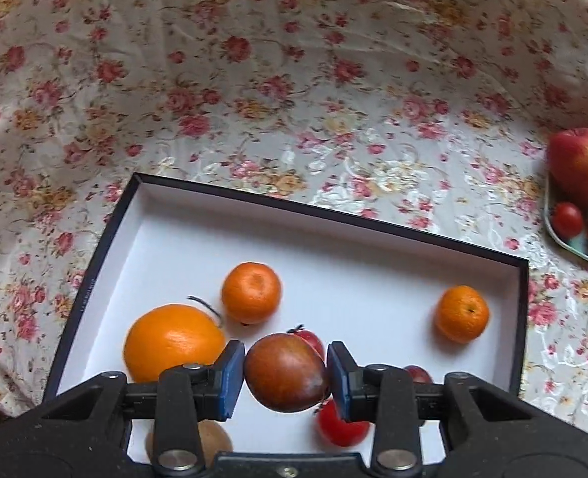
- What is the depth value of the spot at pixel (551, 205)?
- Approximately 0.295 metres.
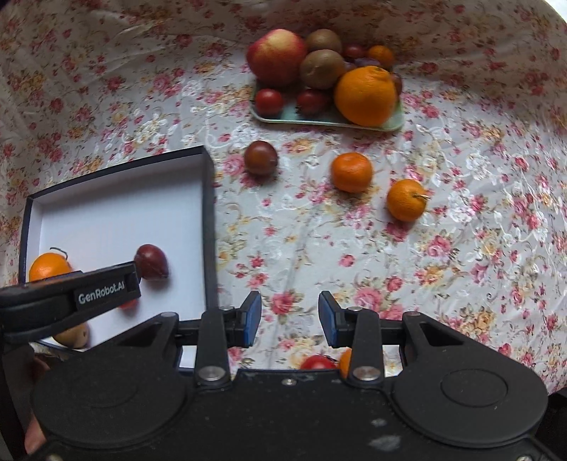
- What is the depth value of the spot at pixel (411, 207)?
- Approximately 0.226 metres.
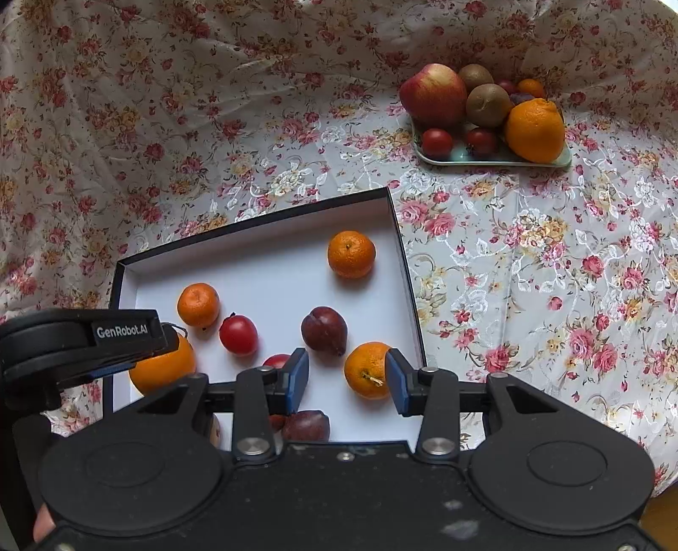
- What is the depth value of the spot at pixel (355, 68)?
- Approximately 0.342 metres.
